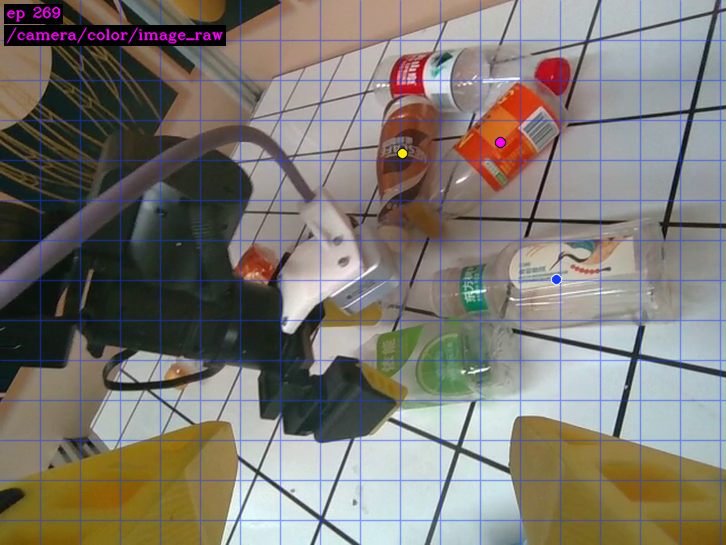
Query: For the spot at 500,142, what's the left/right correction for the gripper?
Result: For the spot at 500,142: 4.4 inches to the right.
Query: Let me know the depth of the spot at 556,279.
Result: Looks like 11.4 inches.
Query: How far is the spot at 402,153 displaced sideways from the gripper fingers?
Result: Around 1.5 inches to the right.
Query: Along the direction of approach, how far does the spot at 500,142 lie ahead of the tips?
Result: It's 12.6 inches.
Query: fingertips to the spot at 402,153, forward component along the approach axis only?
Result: Roughly 15.3 inches ahead of the tips.
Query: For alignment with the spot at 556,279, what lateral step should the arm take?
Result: Looks like 4.8 inches to the right.
